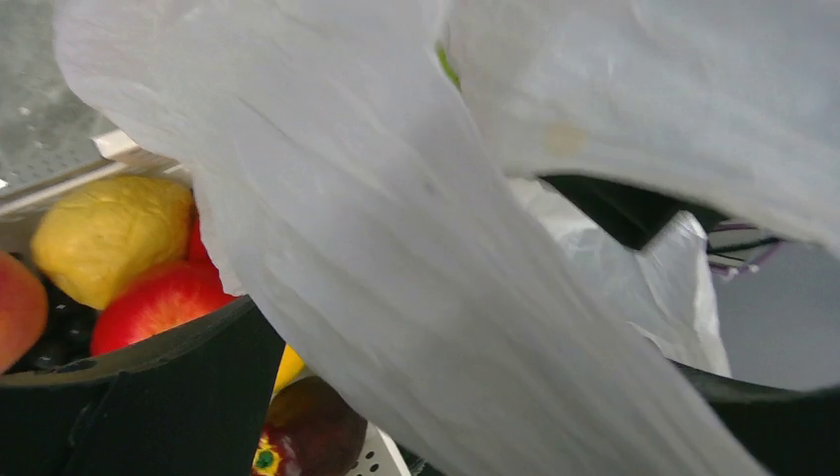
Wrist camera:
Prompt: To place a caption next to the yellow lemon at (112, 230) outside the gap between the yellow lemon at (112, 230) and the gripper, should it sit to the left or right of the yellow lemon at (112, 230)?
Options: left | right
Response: left

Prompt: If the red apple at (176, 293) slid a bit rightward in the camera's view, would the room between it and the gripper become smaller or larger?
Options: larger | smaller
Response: smaller

